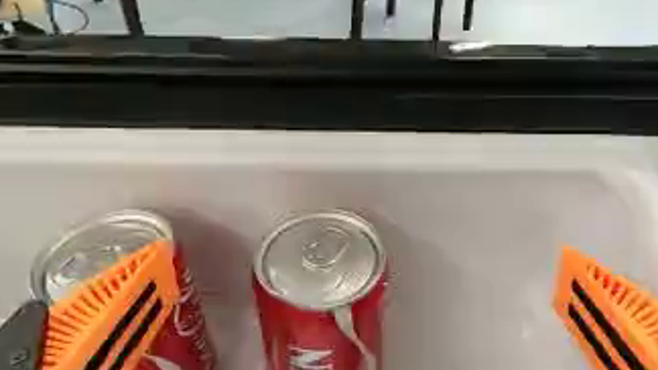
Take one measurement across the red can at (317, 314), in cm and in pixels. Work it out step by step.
True size ≈ 4.9 cm
Endpoints: (258, 314), (380, 314)
Apparent size = 380 − 258 = 122 px
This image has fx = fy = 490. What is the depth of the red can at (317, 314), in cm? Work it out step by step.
Distance = focal length × true size ÷ apparent size = 490 × 4.9 ÷ 122 = 19.7 cm
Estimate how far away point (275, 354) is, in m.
0.20
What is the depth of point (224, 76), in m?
0.18
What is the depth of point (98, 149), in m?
0.19
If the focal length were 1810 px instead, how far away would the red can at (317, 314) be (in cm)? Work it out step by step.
Distance = focal length × true size ÷ apparent size = 1810 × 4.9 ÷ 122 = 72.7 cm
